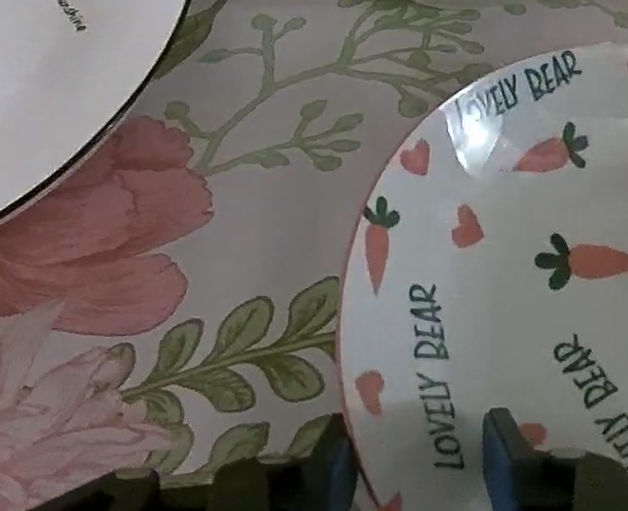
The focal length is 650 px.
(1) Checking: how far is the point at x=186, y=25 from my camera right now in mm? Answer in JSON.
Solution: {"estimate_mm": 236}
(2) I'd like the distance from the camera to the point at x=94, y=462. Answer in mm. Answer in JSON.
Solution: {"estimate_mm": 168}
(3) State how much farther from the camera the point at x=309, y=0 is than the point at x=591, y=255. Answer in mm. Answer in JSON.
Solution: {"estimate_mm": 67}
(4) Say which is nearer to the lens: the point at x=118, y=193 or the point at x=155, y=440. Answer in JSON.
Solution: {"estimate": "point at x=155, y=440"}
(5) What's the camera's distance to the point at x=557, y=268 in mm? Answer in JSON.
Solution: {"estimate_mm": 170}
